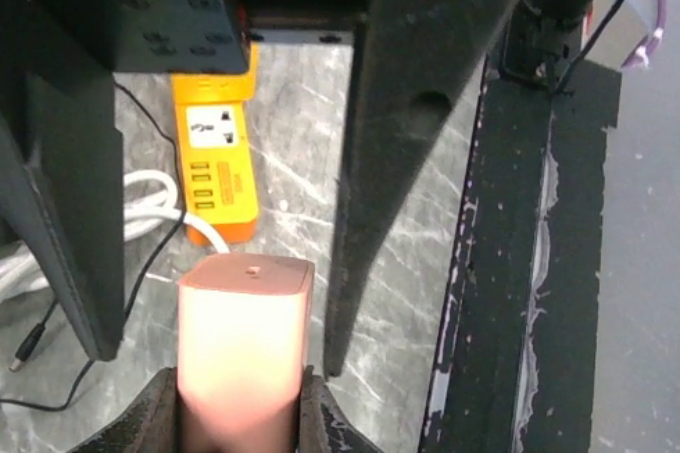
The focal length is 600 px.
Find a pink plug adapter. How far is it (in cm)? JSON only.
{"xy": [242, 291], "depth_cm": 11.9}
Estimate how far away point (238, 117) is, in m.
0.438
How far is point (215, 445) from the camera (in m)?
0.126
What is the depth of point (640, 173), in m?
0.506
